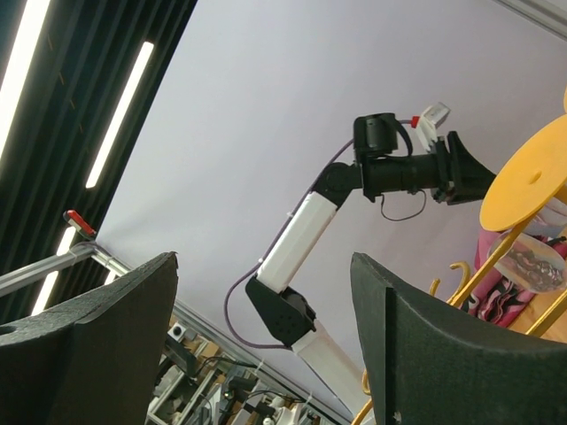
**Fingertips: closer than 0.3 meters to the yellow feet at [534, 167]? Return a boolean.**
True

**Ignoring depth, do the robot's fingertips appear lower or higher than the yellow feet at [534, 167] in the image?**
Lower

